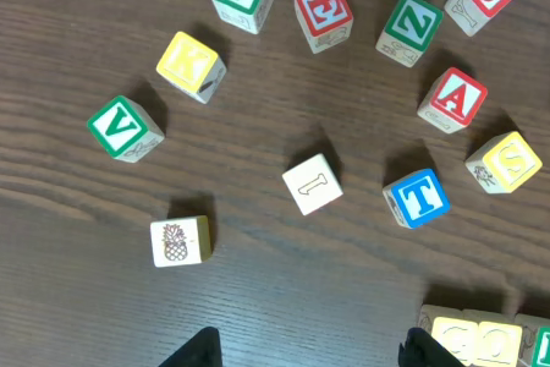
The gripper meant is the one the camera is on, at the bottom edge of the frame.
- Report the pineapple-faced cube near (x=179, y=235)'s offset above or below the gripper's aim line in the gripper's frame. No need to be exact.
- Move the gripper 2 inches down.
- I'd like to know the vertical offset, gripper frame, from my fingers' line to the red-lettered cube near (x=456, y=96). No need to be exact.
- 1 inch up.
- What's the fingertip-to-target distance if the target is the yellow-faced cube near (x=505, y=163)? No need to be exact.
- Around 9 inches.
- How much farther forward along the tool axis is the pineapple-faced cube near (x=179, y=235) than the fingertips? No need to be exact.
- Around 6 inches.
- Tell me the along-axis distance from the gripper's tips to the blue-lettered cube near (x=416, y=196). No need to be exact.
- Around 6 inches.
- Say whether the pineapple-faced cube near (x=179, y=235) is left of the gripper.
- Yep.
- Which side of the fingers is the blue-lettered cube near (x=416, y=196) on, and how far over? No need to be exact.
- 3 inches to the right.
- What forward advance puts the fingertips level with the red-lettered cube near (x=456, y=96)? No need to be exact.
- Around 8 inches.
